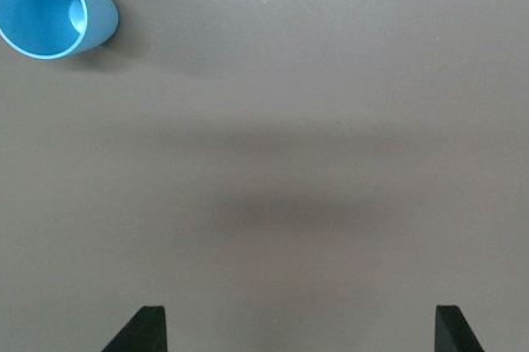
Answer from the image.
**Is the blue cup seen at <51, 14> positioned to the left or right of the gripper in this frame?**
left

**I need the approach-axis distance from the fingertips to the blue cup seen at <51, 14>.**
11.9in

